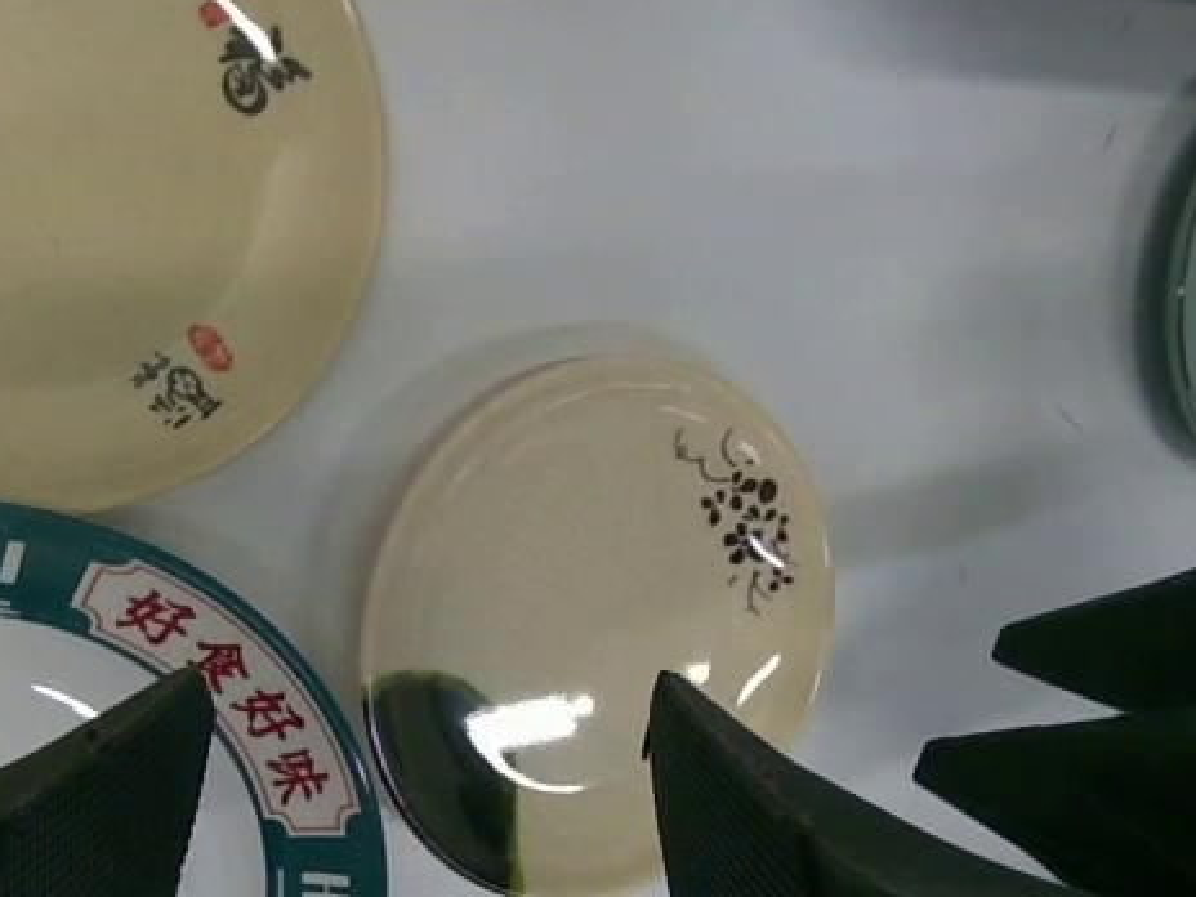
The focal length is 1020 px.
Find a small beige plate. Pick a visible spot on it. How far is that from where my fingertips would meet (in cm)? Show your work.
Where the fingertips would meet: pixel (422, 689), depth ~ 14.9 cm
Small beige plate: pixel (594, 619), depth ~ 28.8 cm
Ahead = object depth - fingertip depth = 28.8 - 14.9 = 13.9 cm
Right of the fingertips ~ 4.3 cm
Down from the fingertips ~ -0.4 cm
Total distance = sqrt(ahead**2 + right**2 + down**2) = sqrt(13.9**2 + 4.3**2 + (-0.4)**2) = 14.6 cm
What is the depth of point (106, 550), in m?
0.212
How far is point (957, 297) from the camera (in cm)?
32.9
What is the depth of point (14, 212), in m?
0.207
